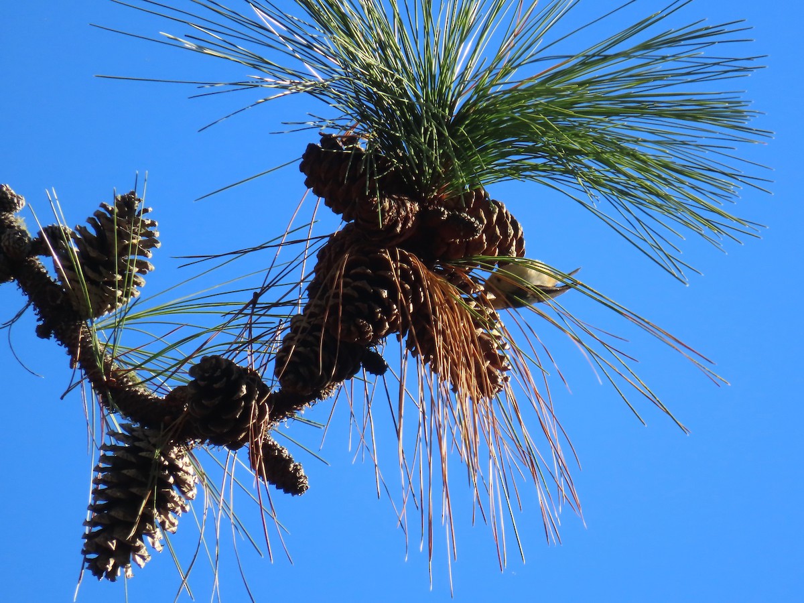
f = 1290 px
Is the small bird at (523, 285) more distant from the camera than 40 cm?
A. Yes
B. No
A
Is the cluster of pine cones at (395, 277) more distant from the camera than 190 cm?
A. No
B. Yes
A
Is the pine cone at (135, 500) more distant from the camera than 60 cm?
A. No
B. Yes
B
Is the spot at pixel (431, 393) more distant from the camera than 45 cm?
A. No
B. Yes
B
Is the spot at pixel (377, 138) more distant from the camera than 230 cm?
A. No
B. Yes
A
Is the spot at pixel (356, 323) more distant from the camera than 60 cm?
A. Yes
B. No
A
